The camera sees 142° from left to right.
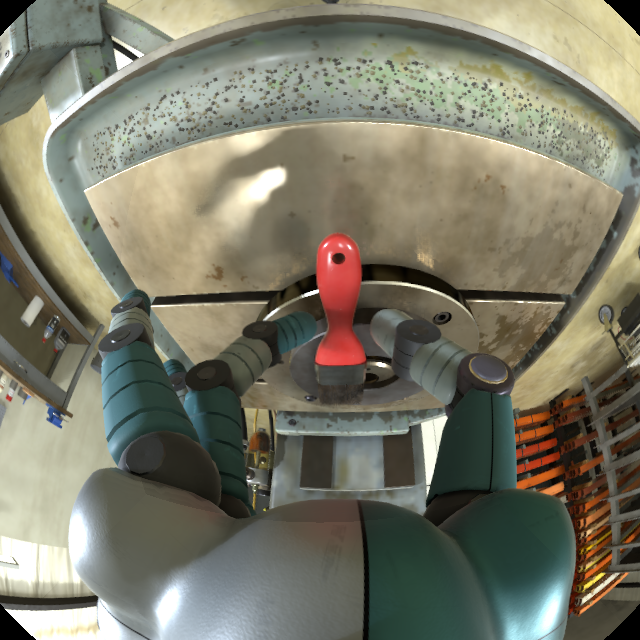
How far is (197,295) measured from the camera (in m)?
0.297

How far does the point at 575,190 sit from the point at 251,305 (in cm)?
36.9

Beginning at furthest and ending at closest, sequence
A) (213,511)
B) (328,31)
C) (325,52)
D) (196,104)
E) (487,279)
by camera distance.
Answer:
(487,279), (196,104), (325,52), (328,31), (213,511)

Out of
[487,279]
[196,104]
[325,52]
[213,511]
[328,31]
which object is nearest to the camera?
[213,511]

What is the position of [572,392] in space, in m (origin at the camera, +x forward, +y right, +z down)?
(2.718, 4.242, 1.218)

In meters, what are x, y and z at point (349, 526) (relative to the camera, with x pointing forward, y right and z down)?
(0.032, 0.005, 0.033)

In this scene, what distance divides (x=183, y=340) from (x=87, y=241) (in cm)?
20.8

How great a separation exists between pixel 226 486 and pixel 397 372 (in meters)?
0.128

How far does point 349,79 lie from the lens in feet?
0.498

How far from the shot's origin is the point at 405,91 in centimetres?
15.5

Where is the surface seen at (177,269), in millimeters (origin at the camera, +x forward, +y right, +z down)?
(245, -154, -54)

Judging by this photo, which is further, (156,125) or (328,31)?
(156,125)

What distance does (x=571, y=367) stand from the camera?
2.043 m

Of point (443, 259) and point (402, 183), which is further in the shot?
point (443, 259)

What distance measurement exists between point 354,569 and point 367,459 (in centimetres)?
57.6

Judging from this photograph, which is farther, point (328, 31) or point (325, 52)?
point (325, 52)

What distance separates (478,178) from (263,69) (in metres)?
0.204

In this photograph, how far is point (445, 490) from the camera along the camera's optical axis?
71 mm

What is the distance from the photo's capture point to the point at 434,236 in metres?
0.204

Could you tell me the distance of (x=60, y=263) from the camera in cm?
121.2

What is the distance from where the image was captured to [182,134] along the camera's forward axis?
7.35 inches

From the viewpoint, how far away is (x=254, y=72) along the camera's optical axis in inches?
5.74

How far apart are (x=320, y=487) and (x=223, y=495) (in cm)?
50.1
